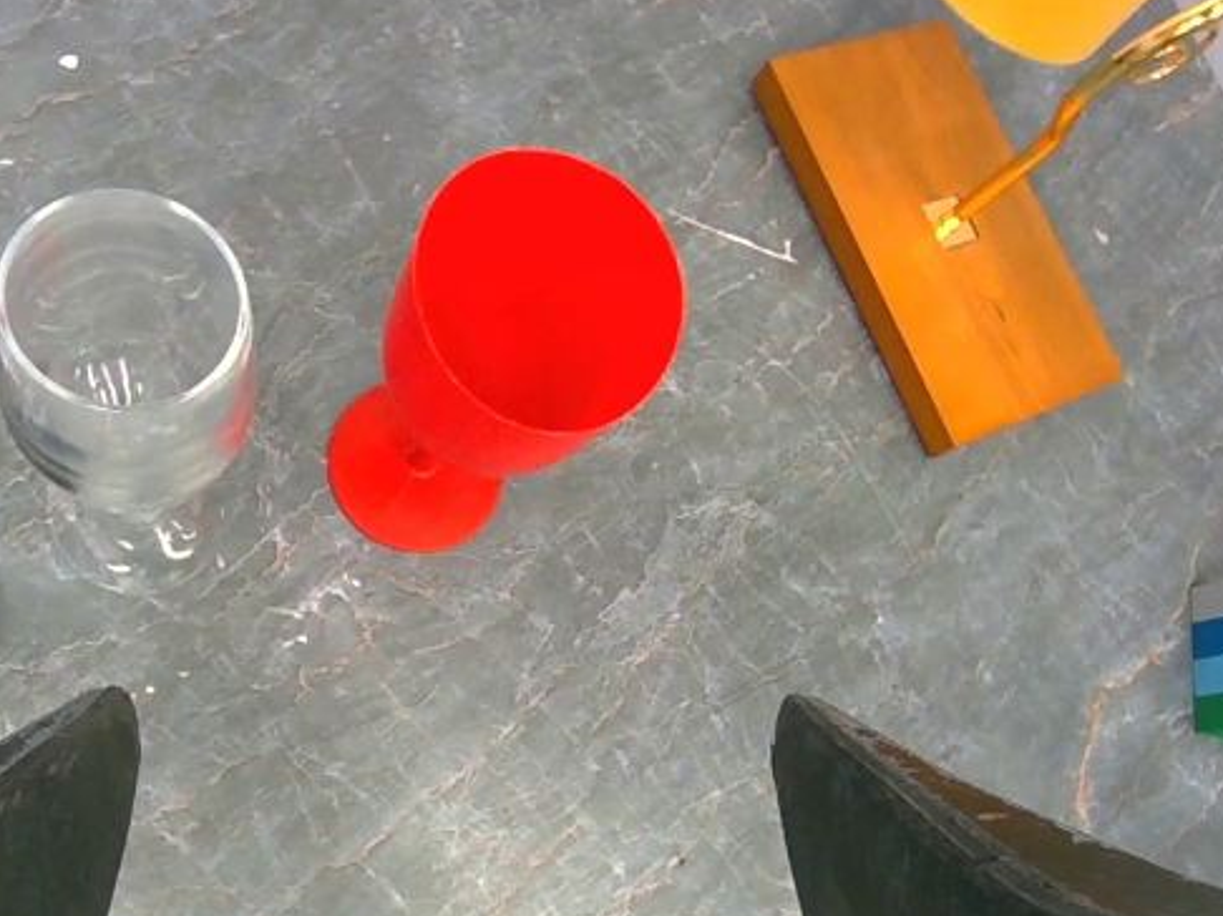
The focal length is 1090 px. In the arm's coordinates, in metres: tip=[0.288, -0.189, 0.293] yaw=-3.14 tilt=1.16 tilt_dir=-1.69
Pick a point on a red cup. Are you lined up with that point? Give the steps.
Red cup: pixel (539, 288)
Where the gripper would land, going straight down: (279, 821)
Gap right in the picture ≈ 0.067 m
Gap up in the picture ≈ 0.164 m
Picture right, in the arm's axes = (cos(yaw), sin(yaw)) = (cos(-3.14), sin(-3.14)) = (-1.000, -0.002)
Picture up, in the arm's axes = (-sin(yaw), cos(yaw)) = (0.002, -1.000)
Move = gap right × picture right + gap up × picture up = 0.067 × (-1.000, -0.002) + 0.164 × (0.002, -1.000) = (-0.067, -0.164) m
Goal = tip + move = (0.288, -0.189) + (-0.067, -0.164) = (0.221, -0.353) m
Distance to move = √((-0.067)² + (-0.164)²) = 0.177 m
Lined up (within 0.02 m)? 0.177 ≥ 0.02, so no
